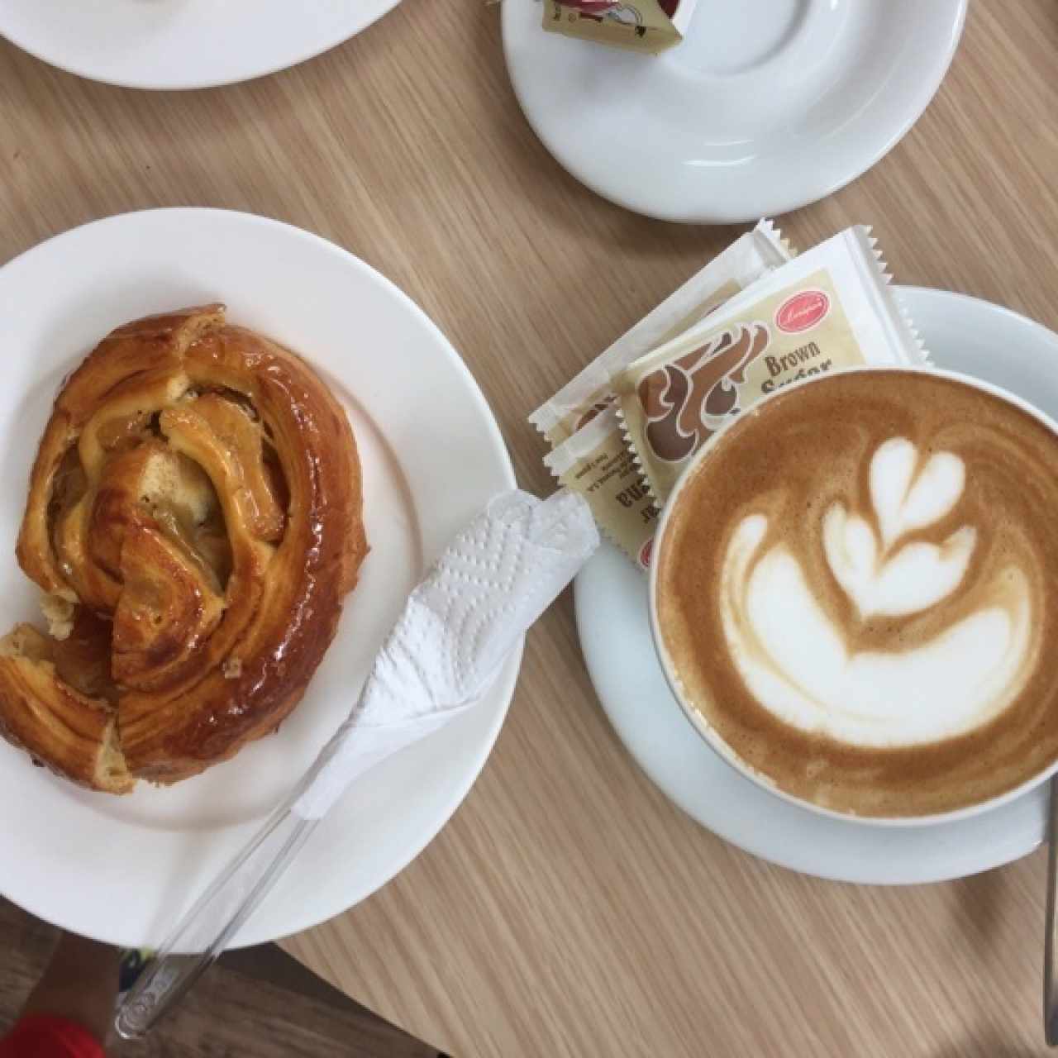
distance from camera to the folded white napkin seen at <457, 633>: 45.4 cm
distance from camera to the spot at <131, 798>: 49.0 cm
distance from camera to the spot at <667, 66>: 47.2 cm
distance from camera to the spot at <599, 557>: 46.7 cm
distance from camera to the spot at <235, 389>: 46.5 cm
